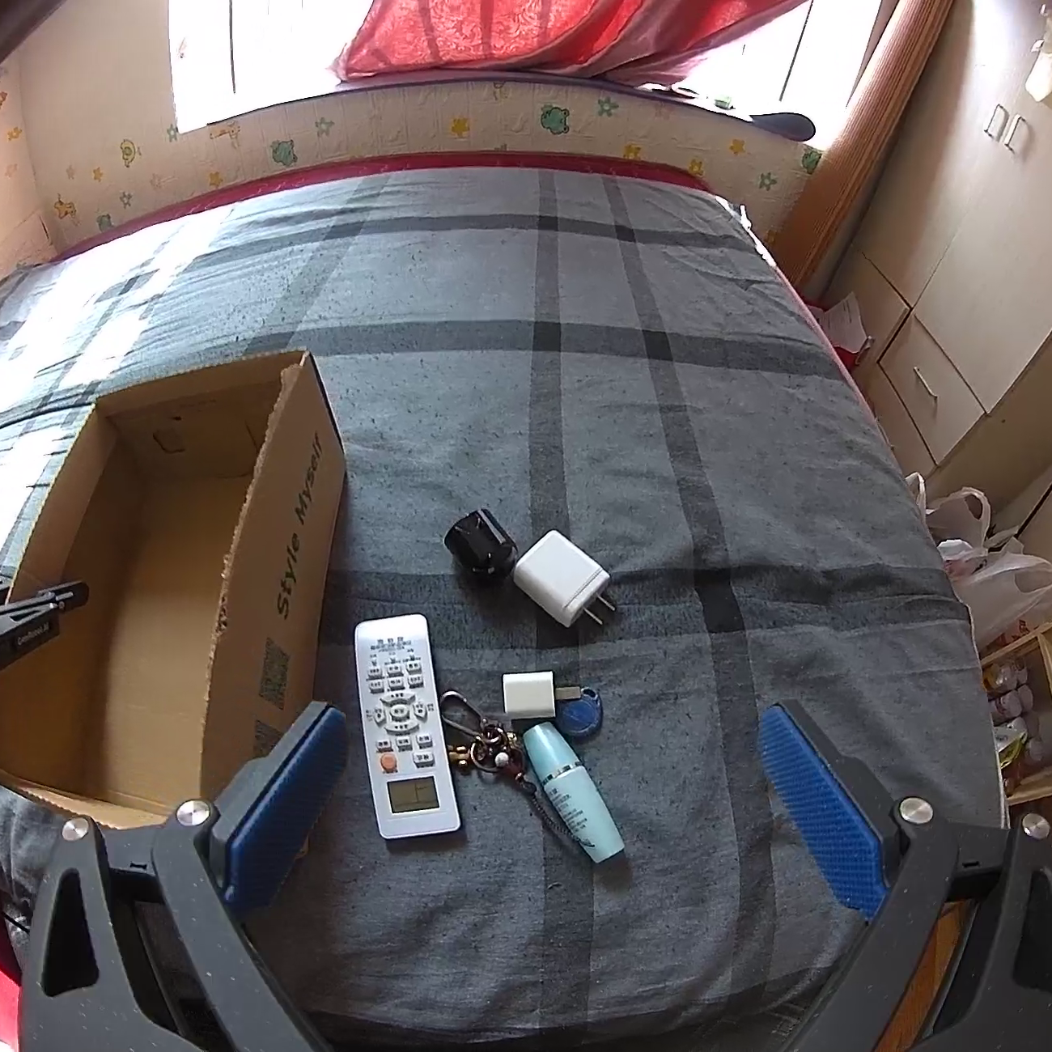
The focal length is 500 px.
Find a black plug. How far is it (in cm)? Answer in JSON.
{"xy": [478, 540], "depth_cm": 31.4}
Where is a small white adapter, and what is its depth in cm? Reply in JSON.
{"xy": [530, 695], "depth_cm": 27.6}
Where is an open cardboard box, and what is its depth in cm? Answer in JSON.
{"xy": [275, 566], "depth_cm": 24.0}
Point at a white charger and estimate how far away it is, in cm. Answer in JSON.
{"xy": [563, 577], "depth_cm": 31.6}
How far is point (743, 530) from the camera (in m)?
0.362
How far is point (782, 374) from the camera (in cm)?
47.9
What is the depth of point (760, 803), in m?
0.265
